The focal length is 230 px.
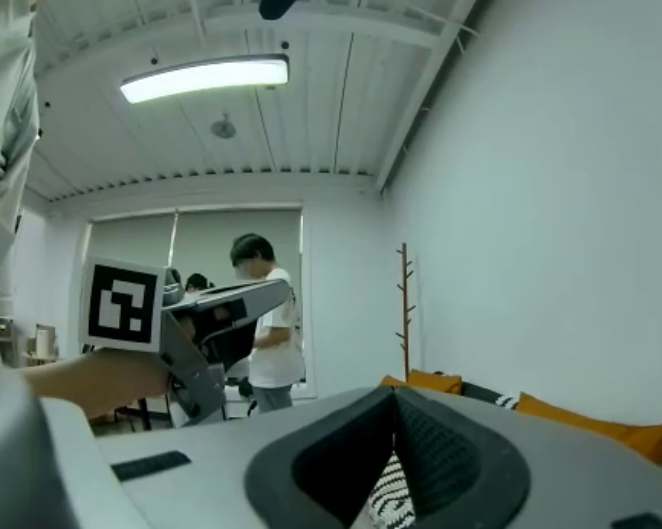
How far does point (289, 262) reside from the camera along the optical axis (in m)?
2.889

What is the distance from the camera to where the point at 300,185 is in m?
3.006

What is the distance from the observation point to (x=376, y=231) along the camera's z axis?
283.4 cm

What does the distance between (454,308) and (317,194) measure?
2.255m

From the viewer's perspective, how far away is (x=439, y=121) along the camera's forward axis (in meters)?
1.491

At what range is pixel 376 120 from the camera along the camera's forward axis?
205.3 cm

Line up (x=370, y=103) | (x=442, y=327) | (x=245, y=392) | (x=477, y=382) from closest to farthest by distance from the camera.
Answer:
(x=477, y=382) → (x=442, y=327) → (x=370, y=103) → (x=245, y=392)

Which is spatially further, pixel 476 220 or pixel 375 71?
pixel 375 71

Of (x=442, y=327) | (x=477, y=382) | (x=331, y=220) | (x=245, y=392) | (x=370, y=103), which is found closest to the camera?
(x=477, y=382)

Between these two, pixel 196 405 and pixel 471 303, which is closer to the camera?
pixel 196 405

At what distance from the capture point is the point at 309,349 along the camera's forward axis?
2.478m

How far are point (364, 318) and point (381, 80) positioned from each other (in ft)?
7.716

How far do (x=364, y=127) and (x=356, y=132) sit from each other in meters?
0.105

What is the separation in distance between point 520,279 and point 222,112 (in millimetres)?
2713

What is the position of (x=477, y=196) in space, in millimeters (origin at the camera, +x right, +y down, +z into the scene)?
(805, -397, 1088)

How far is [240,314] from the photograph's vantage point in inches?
8.85

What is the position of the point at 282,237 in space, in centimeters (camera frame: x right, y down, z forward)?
(-62.3, -33.6, 298.6)

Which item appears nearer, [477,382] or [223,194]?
[477,382]

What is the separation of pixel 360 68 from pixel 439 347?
2.296m

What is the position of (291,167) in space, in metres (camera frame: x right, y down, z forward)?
(-0.539, -1.226, 2.896)

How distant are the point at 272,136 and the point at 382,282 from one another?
202.7 centimetres

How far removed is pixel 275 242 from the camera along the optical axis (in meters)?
2.976

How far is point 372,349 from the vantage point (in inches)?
96.30
